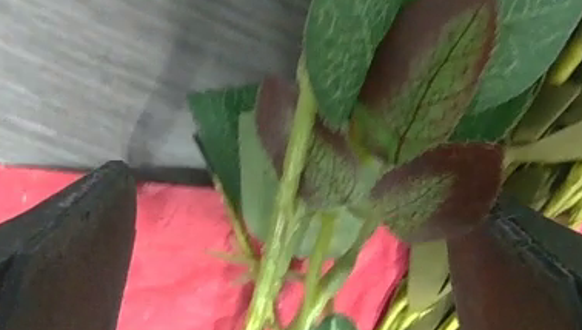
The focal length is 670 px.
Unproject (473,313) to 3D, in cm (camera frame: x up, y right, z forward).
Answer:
(-2.7, 3.4, 12.6)

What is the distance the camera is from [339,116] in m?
0.116

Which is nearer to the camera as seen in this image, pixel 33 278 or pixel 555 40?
pixel 33 278

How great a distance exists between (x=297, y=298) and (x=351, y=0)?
0.259 ft

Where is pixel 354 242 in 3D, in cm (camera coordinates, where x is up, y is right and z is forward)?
(-1.6, 1.4, 14.3)

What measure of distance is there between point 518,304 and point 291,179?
0.149 feet

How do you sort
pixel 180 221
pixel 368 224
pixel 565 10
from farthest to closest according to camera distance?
pixel 180 221 → pixel 368 224 → pixel 565 10

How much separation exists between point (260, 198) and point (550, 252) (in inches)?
2.47

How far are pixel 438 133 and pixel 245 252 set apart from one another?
61mm

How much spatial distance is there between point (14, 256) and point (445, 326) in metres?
0.114

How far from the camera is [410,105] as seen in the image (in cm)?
11.5

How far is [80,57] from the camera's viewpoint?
13.8cm

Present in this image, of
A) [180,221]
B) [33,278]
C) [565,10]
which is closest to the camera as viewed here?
[33,278]

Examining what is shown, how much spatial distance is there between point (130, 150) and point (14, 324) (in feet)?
0.217

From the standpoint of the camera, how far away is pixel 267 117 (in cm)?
12.7

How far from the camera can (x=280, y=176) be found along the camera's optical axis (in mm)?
128

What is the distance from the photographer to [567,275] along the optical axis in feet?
0.273

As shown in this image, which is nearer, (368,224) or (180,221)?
(368,224)

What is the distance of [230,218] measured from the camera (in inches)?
6.07

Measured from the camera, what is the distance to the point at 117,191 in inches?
5.40

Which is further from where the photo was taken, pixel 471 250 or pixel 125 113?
pixel 125 113

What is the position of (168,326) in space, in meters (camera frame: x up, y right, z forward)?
(-0.041, -0.031, 0.175)

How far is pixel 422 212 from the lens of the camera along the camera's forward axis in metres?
0.106
